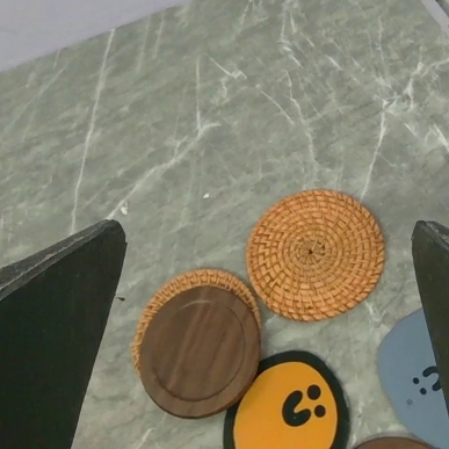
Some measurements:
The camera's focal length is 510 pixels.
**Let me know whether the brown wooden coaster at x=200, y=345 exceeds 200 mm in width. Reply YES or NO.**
NO

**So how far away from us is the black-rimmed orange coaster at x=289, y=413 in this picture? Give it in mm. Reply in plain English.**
The depth of the black-rimmed orange coaster at x=289, y=413 is 333 mm.

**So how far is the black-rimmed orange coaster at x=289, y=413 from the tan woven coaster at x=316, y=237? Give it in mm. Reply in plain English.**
Measured in 3D, the distance from the black-rimmed orange coaster at x=289, y=413 to the tan woven coaster at x=316, y=237 is 127 mm.

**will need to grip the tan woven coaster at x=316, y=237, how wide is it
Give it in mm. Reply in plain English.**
To grasp the tan woven coaster at x=316, y=237, the gripper must open about 105 mm.

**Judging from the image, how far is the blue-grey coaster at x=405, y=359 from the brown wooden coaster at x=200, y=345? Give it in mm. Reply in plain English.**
Going straight from the blue-grey coaster at x=405, y=359 to the brown wooden coaster at x=200, y=345 covers 143 mm.

